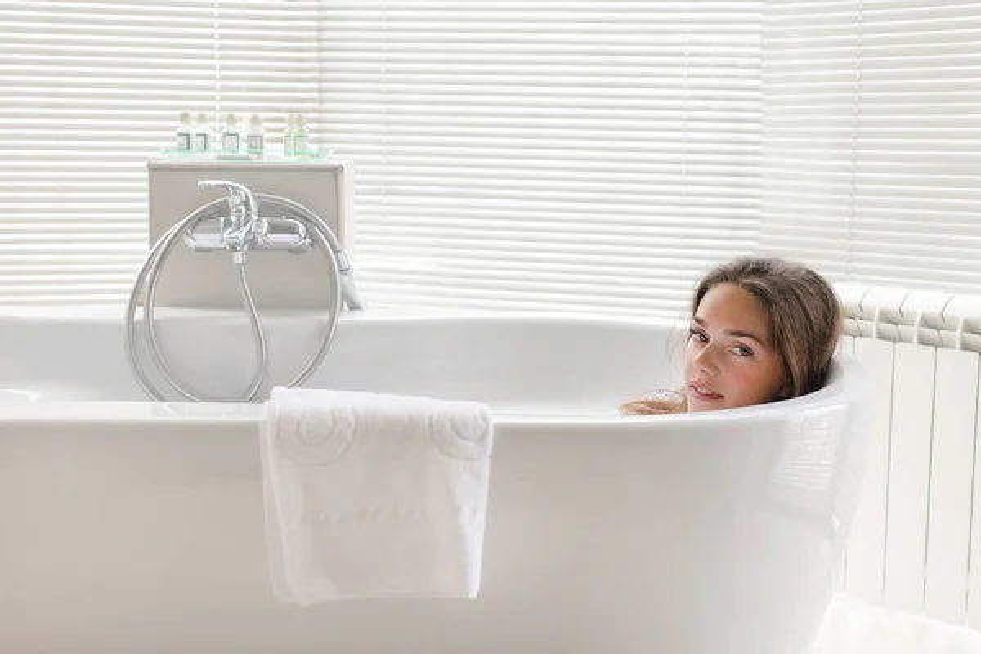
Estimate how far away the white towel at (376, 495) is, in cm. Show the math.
Edges: (262, 489), (488, 489)
Real span ≈ 30.5 cm
Span in pixels = 488 - 262 = 226 px
Focal length ≈ 1290 px
Distance = focal length × real span / span in pixels = 1290 × 30.5 / 226 = 174.1 cm
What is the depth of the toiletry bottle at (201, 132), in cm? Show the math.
Edges: (202, 112), (200, 152)
Real span ≈ 9.0 cm
Span in pixels = √((202 - 200)² + (152 - 112)²) = 40 px
Distance = focal length × real span / span in pixels = 1290 × 9.0 / 40 = 290.2 cm
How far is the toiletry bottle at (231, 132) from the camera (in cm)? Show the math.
Edges: (230, 112), (230, 153)
Real span ≈ 9.1 cm
Span in pixels = 153 - 112 = 41 px
Distance = focal length × real span / span in pixels = 1290 × 9.1 / 41 = 286.3 cm
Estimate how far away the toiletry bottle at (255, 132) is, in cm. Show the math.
Edges: (254, 113), (254, 156)
Real span ≈ 9.7 cm
Span in pixels = 156 - 113 = 43 px
Distance = focal length × real span / span in pixels = 1290 × 9.7 / 43 = 291.0 cm
